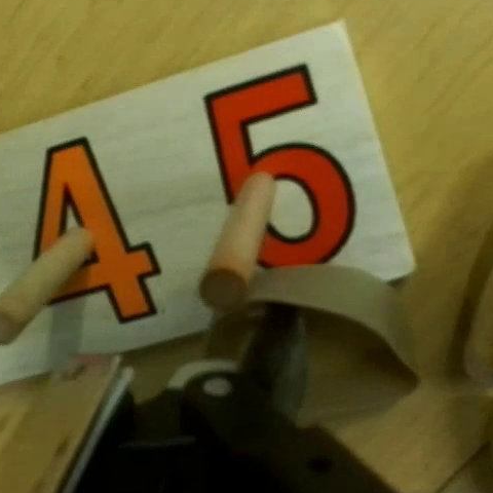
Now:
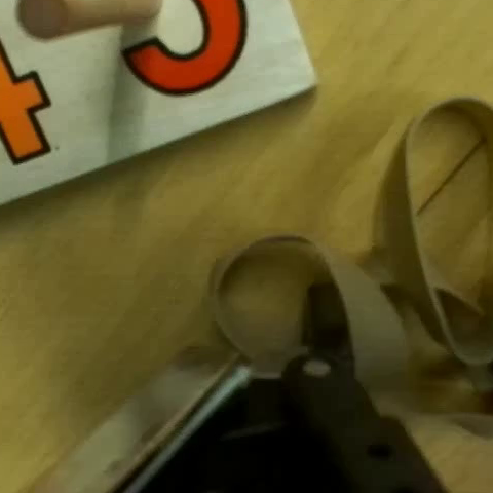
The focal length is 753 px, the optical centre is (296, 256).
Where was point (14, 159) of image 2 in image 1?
[121, 319]
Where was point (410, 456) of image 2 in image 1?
on the gripper
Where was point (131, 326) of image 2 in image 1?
hidden
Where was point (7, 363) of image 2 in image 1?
hidden
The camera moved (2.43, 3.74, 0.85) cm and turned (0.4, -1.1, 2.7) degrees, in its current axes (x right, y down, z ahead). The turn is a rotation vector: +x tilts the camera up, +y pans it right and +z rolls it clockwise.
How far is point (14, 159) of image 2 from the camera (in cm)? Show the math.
In image 1: (121, 319)
Lens distortion: small
With the camera's turn undone = (121, 319) rotated by (-0.4, 1.1, -2.7) degrees = (139, 332)
Disparity in y = 332 - 159 = 173 px
Pixels from centre = 332 - 256 = 76 px
Depth = (focal length · move down - pixels from centre · move ahead) / disparity = (753 · 3.74 - 76 · 0.85) / 173 = (2816.22 - 64.6) / 173 = 2751.62 / 173 = 15.9 cm
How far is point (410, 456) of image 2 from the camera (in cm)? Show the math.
In image 1: it moves with the camera, so can't triangulate
Depth by eye ≈ 9.6 cm
